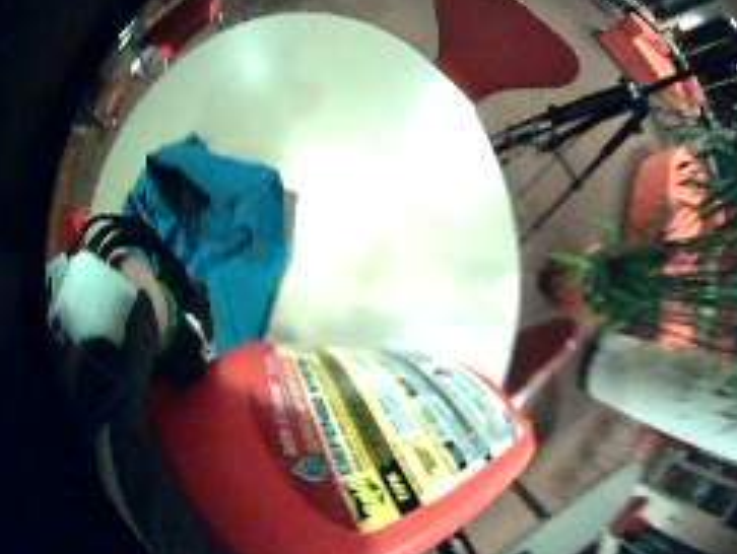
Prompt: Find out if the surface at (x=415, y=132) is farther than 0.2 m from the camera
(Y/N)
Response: Y

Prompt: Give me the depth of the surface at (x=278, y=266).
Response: 0.274 m

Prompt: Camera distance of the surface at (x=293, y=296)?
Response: 0.298 m

